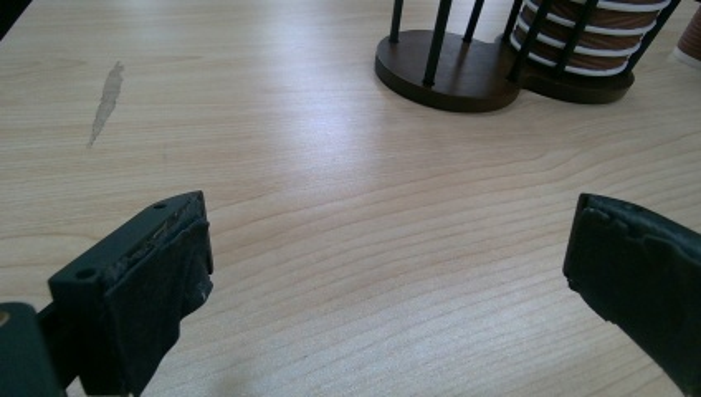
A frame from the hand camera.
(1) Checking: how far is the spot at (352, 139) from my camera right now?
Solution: Roughly 203 mm from the viewpoint.
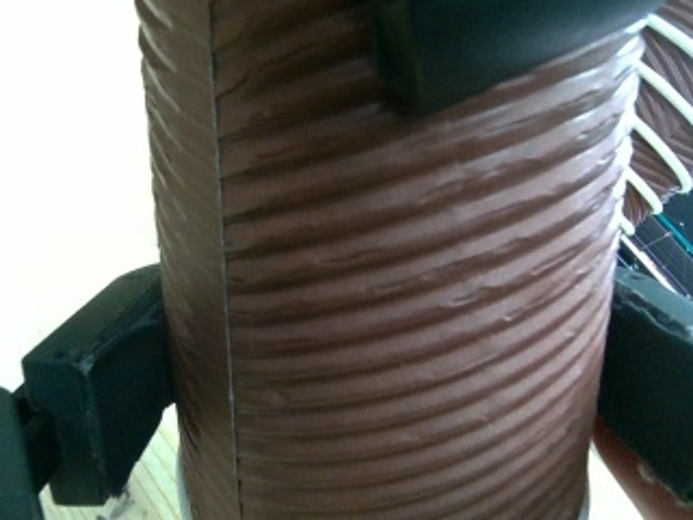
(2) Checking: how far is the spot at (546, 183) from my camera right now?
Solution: Roughly 53 mm from the viewpoint.
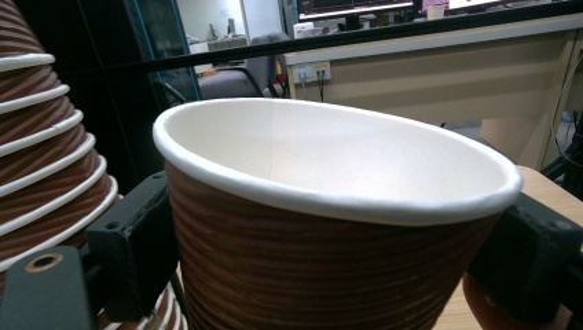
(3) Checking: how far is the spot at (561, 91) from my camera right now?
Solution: Roughly 1304 mm from the viewpoint.
